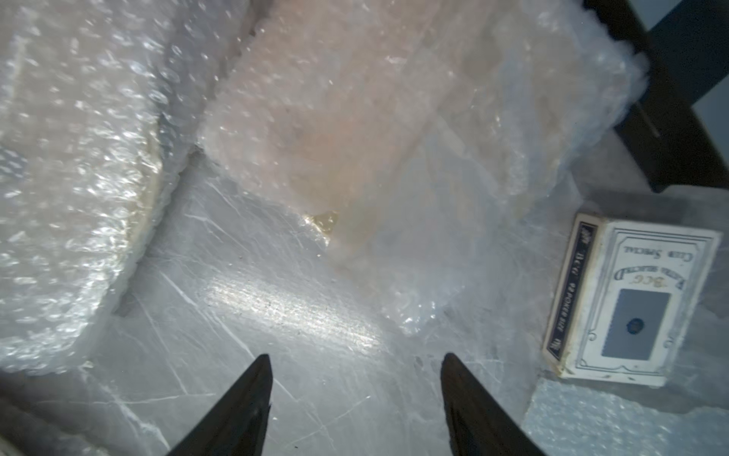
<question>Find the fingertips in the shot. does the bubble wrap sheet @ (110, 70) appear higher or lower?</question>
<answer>Higher</answer>
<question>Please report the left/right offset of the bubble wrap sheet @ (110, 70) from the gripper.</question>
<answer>10.9 cm left</answer>
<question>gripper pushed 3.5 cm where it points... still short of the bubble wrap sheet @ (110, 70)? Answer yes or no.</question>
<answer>Yes</answer>
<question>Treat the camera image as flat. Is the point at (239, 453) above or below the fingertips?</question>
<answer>Below</answer>
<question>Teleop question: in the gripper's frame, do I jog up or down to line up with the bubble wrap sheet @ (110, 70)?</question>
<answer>Up</answer>
